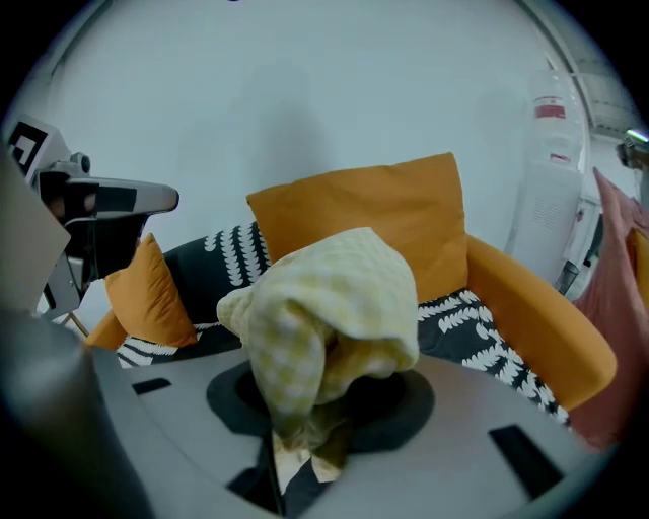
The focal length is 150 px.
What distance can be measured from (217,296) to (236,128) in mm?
512

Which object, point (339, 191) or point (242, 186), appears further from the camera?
point (242, 186)

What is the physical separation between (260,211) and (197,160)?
320 mm

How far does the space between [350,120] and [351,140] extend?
6.1cm

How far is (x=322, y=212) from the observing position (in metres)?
0.294

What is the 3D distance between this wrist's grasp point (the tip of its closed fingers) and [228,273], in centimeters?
42.6

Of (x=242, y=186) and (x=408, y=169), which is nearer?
(x=408, y=169)

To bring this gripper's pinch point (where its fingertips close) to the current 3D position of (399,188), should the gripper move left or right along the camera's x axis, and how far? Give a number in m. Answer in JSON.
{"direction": "right", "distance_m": 0.158}

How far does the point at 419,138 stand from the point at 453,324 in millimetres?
553

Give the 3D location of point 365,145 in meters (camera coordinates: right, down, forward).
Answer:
(0.116, -0.329, 0.368)

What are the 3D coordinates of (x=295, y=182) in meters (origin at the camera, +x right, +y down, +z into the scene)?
(-0.062, -0.166, 0.304)

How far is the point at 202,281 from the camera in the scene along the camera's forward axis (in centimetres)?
42.1

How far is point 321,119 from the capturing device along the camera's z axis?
328 mm

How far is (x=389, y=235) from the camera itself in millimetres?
285

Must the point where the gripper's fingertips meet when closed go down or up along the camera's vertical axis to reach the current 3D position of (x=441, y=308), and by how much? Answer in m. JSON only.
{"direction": "down", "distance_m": 0.080}

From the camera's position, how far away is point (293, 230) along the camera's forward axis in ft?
1.018

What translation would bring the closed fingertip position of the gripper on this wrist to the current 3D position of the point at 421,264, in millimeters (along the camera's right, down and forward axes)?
(217, -45, 195)

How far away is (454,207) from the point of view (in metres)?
0.273

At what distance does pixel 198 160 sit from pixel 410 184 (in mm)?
588

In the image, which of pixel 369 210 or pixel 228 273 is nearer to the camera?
pixel 369 210

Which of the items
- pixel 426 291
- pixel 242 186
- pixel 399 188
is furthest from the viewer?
pixel 242 186

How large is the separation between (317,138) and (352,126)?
10.4 centimetres

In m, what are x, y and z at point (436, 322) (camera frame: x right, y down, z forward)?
(0.288, 0.161, 0.328)

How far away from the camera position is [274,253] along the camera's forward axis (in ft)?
1.110

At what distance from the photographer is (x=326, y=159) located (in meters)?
0.380

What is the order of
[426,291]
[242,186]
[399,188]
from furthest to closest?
[242,186], [426,291], [399,188]

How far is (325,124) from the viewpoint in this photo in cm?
33.6
